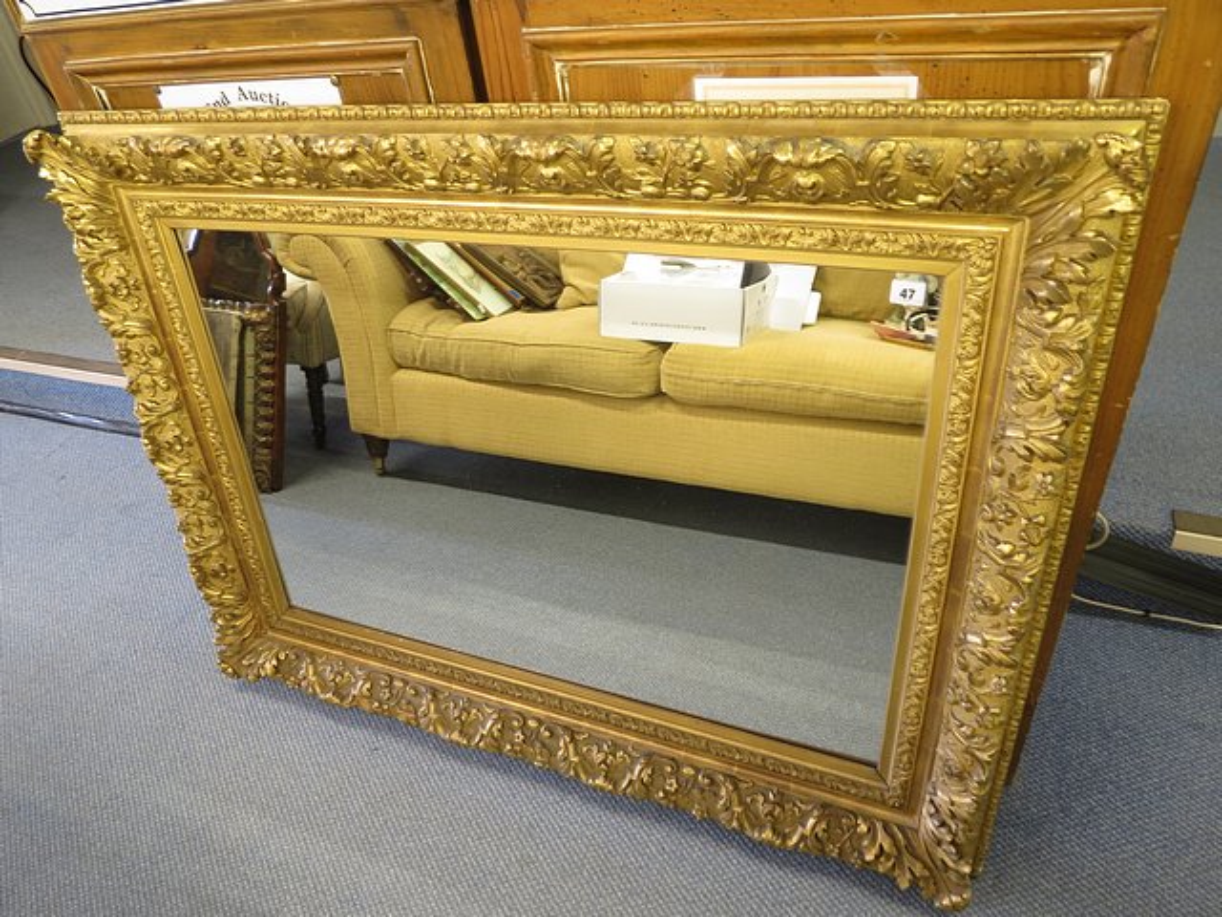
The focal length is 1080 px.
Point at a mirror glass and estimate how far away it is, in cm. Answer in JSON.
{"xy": [602, 528], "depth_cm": 127.8}
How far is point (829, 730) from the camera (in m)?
1.197
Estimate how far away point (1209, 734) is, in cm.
132.8
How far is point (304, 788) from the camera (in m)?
1.376
